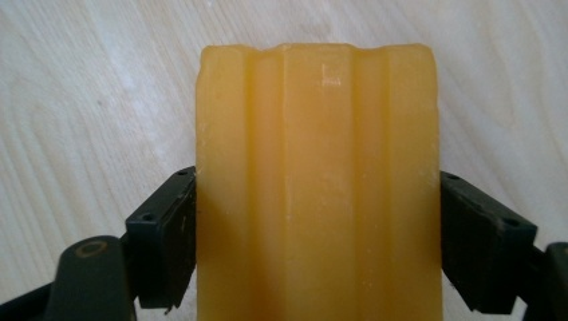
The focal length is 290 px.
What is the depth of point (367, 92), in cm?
7.7
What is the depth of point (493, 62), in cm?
12.0
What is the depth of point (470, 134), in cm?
11.8
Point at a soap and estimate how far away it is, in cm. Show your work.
Pixel: (319, 181)
Edges: (197, 182), (438, 182)
Size in the image = 438 − 197 = 241 px
Physical size ≈ 6.5 cm
Distance from the camera = focal length × physical size / size in the image = 290 × 6.5 / 241 = 7.8 cm
